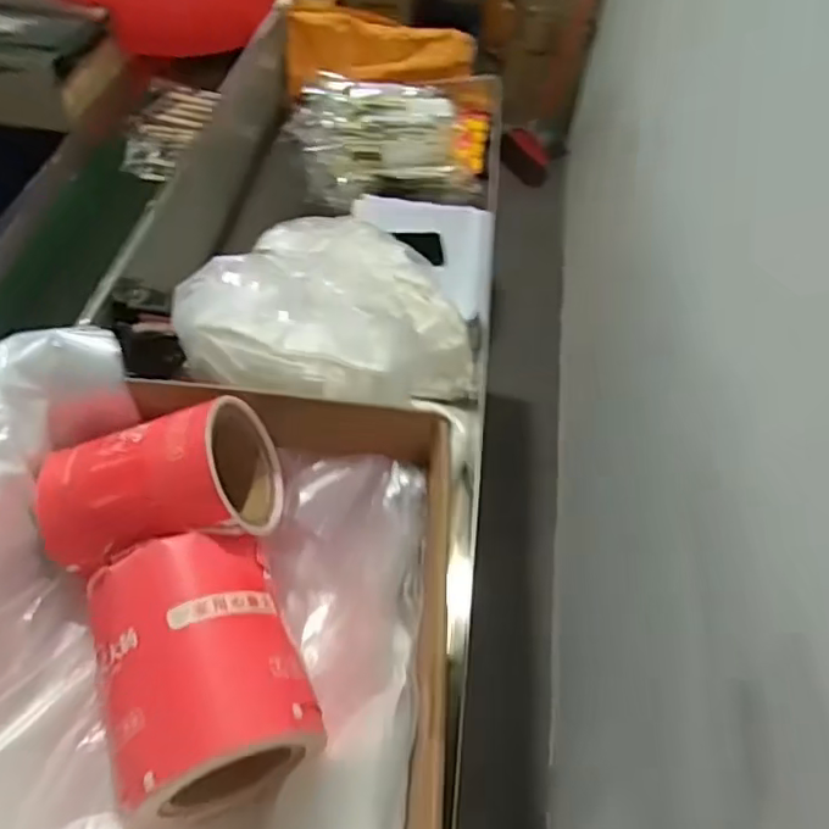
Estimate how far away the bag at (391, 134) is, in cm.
129.6
